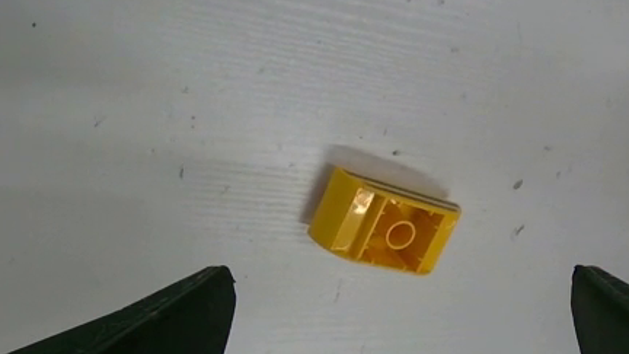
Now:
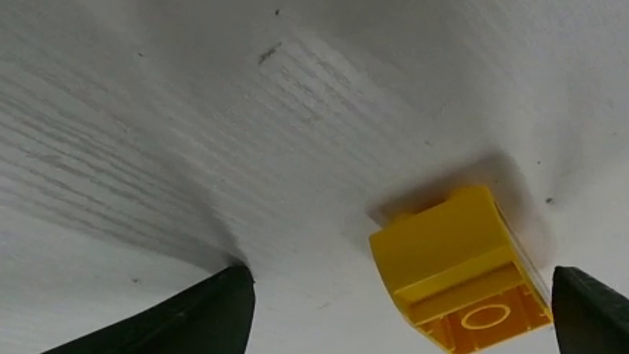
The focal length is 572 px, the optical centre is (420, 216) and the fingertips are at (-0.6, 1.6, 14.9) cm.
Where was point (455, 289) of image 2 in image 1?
[361, 227]
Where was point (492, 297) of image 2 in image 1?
[392, 220]
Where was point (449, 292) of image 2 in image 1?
[362, 231]
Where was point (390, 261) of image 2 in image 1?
[321, 235]
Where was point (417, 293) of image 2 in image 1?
[345, 242]
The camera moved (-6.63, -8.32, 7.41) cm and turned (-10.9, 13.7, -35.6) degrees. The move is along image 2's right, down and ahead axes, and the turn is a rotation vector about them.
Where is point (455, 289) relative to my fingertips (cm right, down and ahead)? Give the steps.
In image 1: (361, 227)
Lens distortion: small
With the camera's turn undone = (361, 227) rotated by (10.9, -13.7, 35.6) degrees = (262, 38)
Parallax in y = 38 - 289 = -251 px
Pixels from centre = 38 - 216 = -178 px
Depth = (focal length × move down - pixels from centre × move ahead) / parallax = (572 × (-8.32) - (-178) × 7.41) / (-251) = (-4759.04 - (-1318.98)) / (-251) = -3440.06 / (-251) = 13.7 cm
Right of the camera = (x - centre x) × depth / focal length = (455 - 420) × 13.7 / 572 = 0.8 cm
Down from the camera = (y - centre y) × depth / focal length = (289 - 216) × 13.7 / 572 = 1.7 cm
From the fingertips = (right, down, depth) - fingertips = (0.8, 1.7, 13.7) - (-0.6, 1.6, 14.9) = (1.4, 0.1, -1.2) cm
Between the fingers? yes
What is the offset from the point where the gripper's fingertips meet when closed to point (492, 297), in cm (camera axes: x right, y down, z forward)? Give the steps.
In image 1: (392, 220)
Lens distortion: small
With the camera's turn undone = (392, 220) rotated by (10.9, -13.7, 35.6) degrees = (295, 53)
Parallax in y = 53 - 297 = -244 px
Pixels from centre = 53 - 216 = -163 px
Depth = (focal length × move down - pixels from centre × move ahead) / parallax = (572 × (-8.32) - (-163) × 7.41) / (-244) = (-4759.04 - (-1207.83)) / (-244) = -3551.21 / (-244) = 14.6 cm
Right of the camera = (x - centre x) × depth / focal length = (492 - 420) × 14.6 / 572 = 1.8 cm
Down from the camera = (y - centre y) × depth / focal length = (297 - 216) × 14.6 / 572 = 2.1 cm
From the fingertips = (right, down, depth) - fingertips = (1.8, 2.1, 14.6) - (-0.6, 1.6, 14.9) = (2.4, 0.5, -0.3) cm
Between the fingers? maybe
